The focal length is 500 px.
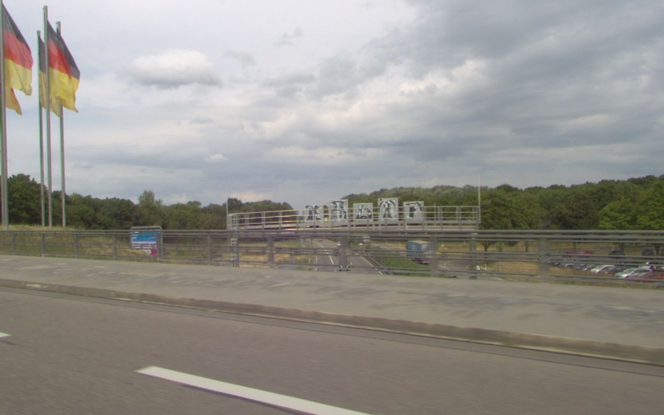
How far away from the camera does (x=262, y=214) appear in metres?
36.1

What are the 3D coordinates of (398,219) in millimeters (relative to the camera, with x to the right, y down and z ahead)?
(4608, 844, 36847)

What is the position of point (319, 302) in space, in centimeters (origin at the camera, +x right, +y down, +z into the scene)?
(-24, 161, 886)

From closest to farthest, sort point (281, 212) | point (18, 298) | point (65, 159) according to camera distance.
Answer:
point (18, 298) < point (281, 212) < point (65, 159)

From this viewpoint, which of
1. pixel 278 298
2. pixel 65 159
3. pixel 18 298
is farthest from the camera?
pixel 65 159

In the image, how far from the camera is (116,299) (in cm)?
1025

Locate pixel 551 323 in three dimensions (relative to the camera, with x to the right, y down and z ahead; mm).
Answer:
(3000, 1543, 7369)

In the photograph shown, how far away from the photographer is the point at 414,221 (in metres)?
37.0

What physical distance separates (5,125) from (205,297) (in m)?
39.1

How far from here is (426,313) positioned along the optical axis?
798 cm

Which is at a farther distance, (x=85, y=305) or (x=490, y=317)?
(x=85, y=305)

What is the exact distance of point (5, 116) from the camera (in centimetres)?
3874

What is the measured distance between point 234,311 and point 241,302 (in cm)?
18

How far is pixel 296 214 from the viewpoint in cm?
3599

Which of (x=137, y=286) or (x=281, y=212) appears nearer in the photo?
(x=137, y=286)

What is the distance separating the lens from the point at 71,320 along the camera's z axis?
7.81m

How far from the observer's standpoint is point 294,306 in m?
8.45

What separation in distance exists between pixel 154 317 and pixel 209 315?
94cm

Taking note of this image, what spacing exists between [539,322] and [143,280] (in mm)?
8740

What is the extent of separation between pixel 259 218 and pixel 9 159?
72.4 feet

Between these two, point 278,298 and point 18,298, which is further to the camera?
point 18,298

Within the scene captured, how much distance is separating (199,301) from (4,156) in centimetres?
4662

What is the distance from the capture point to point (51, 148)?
136 ft
